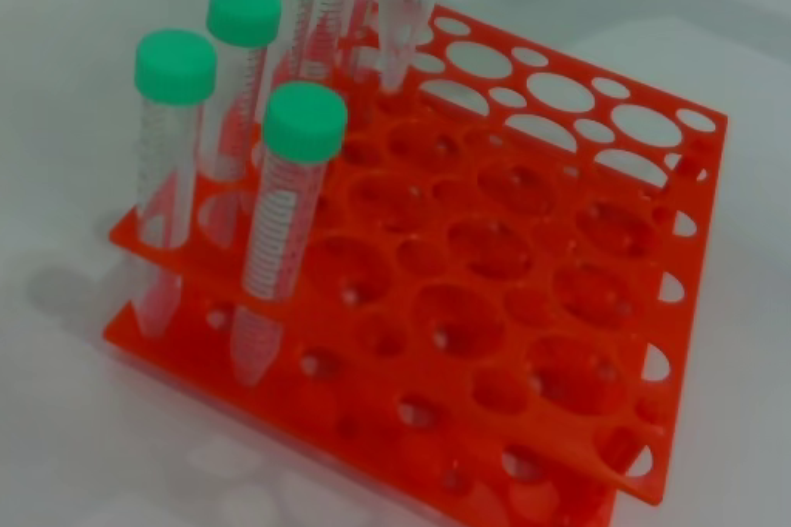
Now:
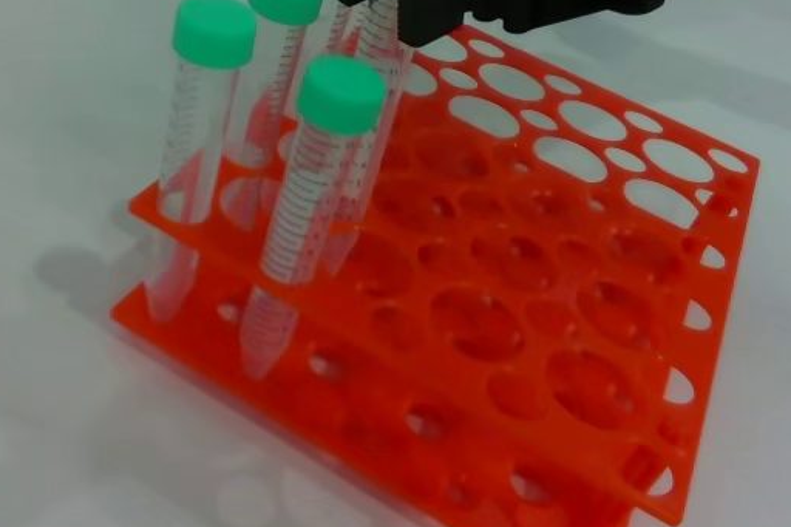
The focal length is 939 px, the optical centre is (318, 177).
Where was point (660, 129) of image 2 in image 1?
[628, 93]
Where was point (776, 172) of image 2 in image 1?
[747, 115]
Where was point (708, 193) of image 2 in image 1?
[677, 157]
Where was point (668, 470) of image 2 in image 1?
[647, 449]
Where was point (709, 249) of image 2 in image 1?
[680, 216]
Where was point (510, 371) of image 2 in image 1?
[491, 366]
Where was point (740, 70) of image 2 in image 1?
[709, 10]
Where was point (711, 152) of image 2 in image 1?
[679, 113]
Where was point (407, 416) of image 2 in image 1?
[398, 408]
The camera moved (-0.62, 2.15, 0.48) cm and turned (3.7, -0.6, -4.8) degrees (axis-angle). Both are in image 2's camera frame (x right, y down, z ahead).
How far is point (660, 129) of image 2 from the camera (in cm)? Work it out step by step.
Same point in image 1: (628, 93)
Lens distortion: small
With the camera's turn undone = (628, 93) rotated by (-3.7, 0.6, 4.8) degrees = (641, 180)
Shift in y = 180 - 129 = 51 px
Pixels from centre = 180 - 177 = 3 px
Depth = (focal length * move down - pixels from centre * move ahead) / shift = (939 * 2.15 - 3 * 0.48) / 51 = (2018.85 - 1.44) / 51 = 2017.41 / 51 = 39.6 cm
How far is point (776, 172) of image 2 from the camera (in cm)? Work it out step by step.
Same point in image 1: (747, 115)
Lens distortion: small
With the camera's turn undone = (747, 115) rotated by (-3.7, 0.6, 4.8) degrees = (760, 212)
Shift in y = 212 - 172 = 40 px
Pixels from centre = 212 - 177 = 35 px
Depth = (focal length * move down - pixels from centre * move ahead) / shift = (939 * 2.15 - 35 * 0.48) / 40 = (2018.85 - 16.8) / 40 = 2002.05 / 40 = 50.1 cm
